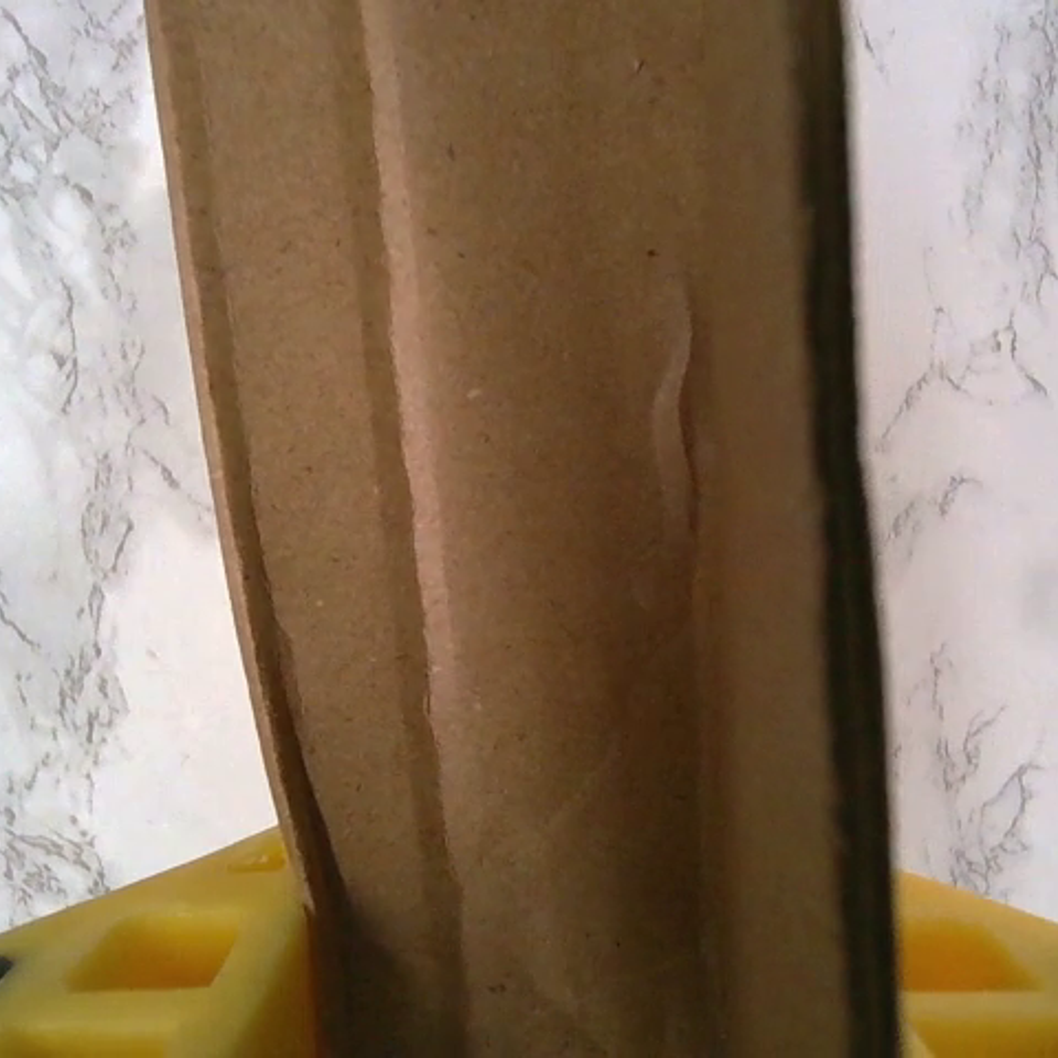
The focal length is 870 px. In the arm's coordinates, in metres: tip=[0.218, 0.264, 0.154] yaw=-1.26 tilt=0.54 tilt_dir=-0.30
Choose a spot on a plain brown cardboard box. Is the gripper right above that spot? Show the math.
Plain brown cardboard box: at (514, 254)
Going straight down, the gripper lands at: (556, 871)
Gap right in the image ~ -0.014 m
Gap up in the image ~ 0.055 m
Image right, in the arm's axes = (cos(yaw), sin(yaw)) = (cos(-1.26), sin(-1.26)) = (0.306, -0.952)
Image up, in the arm's axes = (-sin(yaw), cos(yaw)) = (0.952, 0.306)
Move = gap right * image right + gap up * image up = -0.014 * (0.306, -0.952) + 0.055 * (0.952, 0.306) = (0.048, 0.030) m
Goal = tip + move = (0.218, 0.264) + (0.048, 0.030) = (0.266, 0.294) m
Length of the move = sqrt(0.048**2 + 0.030**2) = 0.057 m
Lined up (within 0.02 m)? 0.057 >= 0.02, so no
